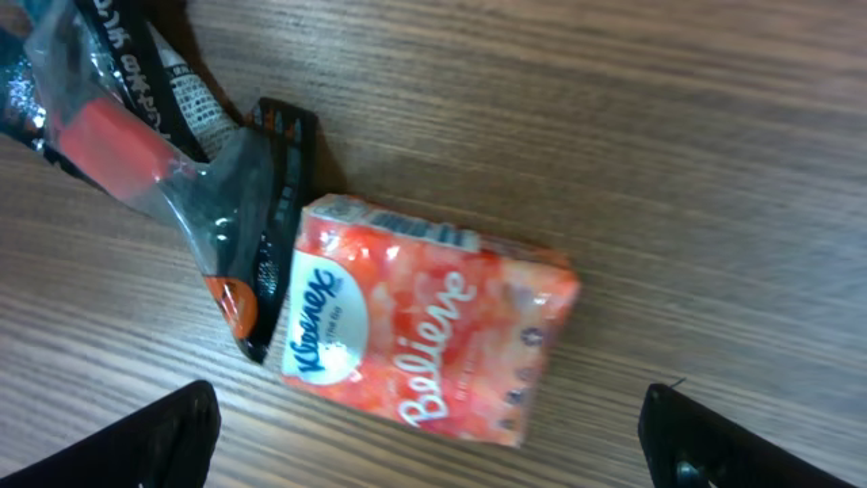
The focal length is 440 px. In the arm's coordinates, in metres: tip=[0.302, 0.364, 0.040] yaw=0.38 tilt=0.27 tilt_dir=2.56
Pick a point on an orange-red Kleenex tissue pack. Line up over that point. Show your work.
Orange-red Kleenex tissue pack: pixel (427, 332)
Spot straight below the gripper: (439, 364)
Gap right in the image ≈ -0.003 m
Gap up in the image ≈ 0.009 m
Image right, in the arm's axes = (cos(yaw), sin(yaw)) = (cos(0.38), sin(0.38)) = (0.929, 0.371)
Image up, in the arm's axes = (-sin(yaw), cos(yaw)) = (-0.371, 0.929)
Move = gap right · image right + gap up · image up = -0.003 · (0.929, 0.371) + 0.009 · (-0.371, 0.929) = (-0.006, 0.007) m
Goal = tip + move = (0.302, 0.364) + (-0.006, 0.007) = (0.296, 0.371) m
Distance to move = √((-0.006)² + 0.007²) = 0.009 m
Already lined up (within 0.02 m)? 0.009 < 0.02, so yes
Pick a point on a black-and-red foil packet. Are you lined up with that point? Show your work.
Black-and-red foil packet: pixel (151, 124)
Spot straight below the gripper: (439, 364)
Gap right in the image ≈ -0.083 m
Gap up in the image ≈ 0.061 m
Image right, in the arm's axes = (cos(yaw), sin(yaw)) = (cos(0.38), sin(0.38)) = (0.929, 0.371)
Image up, in the arm's axes = (-sin(yaw), cos(yaw)) = (-0.371, 0.929)
Move = gap right · image right + gap up · image up = -0.083 · (0.929, 0.371) + 0.061 · (-0.371, 0.929) = (-0.100, 0.026) m
Goal = tip + move = (0.302, 0.364) + (-0.100, 0.026) = (0.202, 0.390) m
Distance to move = √((-0.100)² + 0.026²) = 0.103 m
Lined up (within 0.02 m)? 0.103 ≥ 0.02, so no
